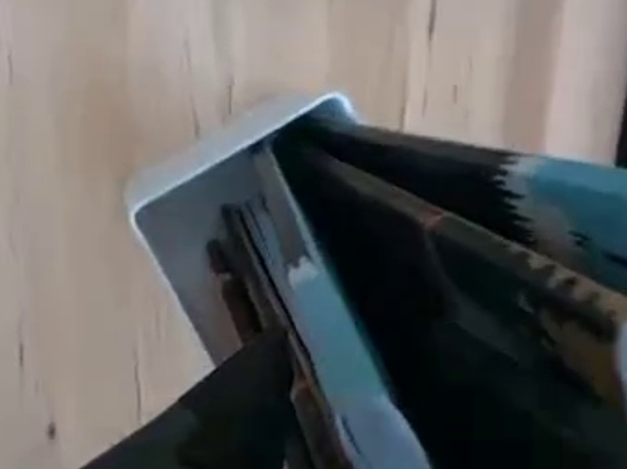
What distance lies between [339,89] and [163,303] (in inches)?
5.16

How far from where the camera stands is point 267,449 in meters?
0.077

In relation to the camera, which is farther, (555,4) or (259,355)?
(555,4)

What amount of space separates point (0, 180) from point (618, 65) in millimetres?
322

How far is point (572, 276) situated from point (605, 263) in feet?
0.035

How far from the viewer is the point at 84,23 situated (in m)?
0.242

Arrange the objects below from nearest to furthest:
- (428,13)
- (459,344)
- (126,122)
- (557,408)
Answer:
1. (557,408)
2. (459,344)
3. (126,122)
4. (428,13)

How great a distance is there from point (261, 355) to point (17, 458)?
0.794 feet

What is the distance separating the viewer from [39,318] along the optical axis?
0.262m

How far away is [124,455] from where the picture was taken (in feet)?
0.197

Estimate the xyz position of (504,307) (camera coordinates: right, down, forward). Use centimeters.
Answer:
(3.0, 1.1, 9.4)

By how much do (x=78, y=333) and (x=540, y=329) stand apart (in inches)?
9.13

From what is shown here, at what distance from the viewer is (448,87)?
305 mm

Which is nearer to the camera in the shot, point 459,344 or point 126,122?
point 459,344

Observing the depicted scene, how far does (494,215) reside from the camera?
11.3 cm

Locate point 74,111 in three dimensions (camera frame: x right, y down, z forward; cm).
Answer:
(-10.0, -5.1, 24.9)

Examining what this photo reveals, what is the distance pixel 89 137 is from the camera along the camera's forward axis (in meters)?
0.253

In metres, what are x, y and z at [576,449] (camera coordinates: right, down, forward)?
(0.027, 0.022, 0.062)

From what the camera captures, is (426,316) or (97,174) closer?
(426,316)

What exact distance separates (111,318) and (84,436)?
61 mm

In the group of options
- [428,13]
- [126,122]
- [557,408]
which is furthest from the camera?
[428,13]

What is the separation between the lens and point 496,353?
90 mm

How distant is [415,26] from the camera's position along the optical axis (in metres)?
0.291
